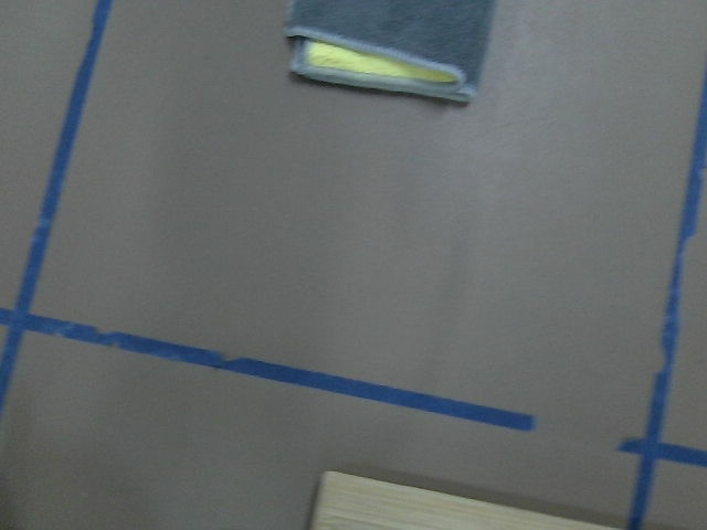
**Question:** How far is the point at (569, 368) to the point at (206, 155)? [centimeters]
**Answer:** 26 cm

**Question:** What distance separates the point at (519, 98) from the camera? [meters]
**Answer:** 0.33 m

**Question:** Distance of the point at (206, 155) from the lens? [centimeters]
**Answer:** 32 cm

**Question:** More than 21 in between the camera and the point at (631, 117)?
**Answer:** no

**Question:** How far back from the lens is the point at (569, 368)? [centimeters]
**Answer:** 31 cm

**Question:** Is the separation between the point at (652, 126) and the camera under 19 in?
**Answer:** yes

